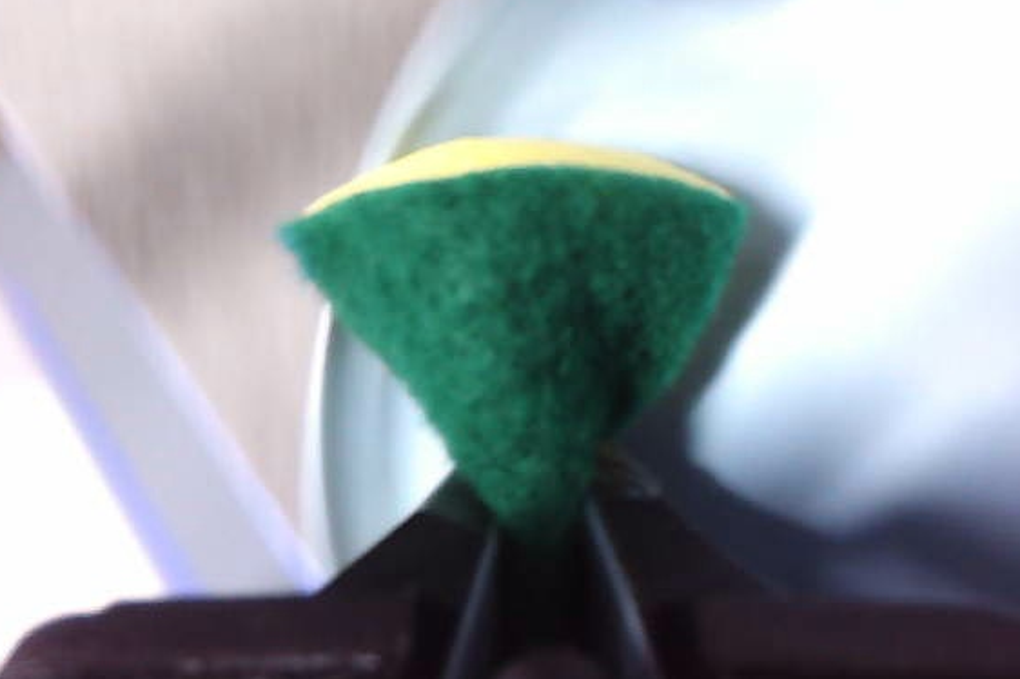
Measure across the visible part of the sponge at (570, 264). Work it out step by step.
Physical span ≈ 4.4 cm
Edge pixels: (412, 392), (687, 172)
Span in pixels = sqrt((687 - 412)^2 + (392 - 172)^2) = 352 px
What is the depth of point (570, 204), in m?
0.092
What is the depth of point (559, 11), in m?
0.144
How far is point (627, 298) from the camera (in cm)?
9.7
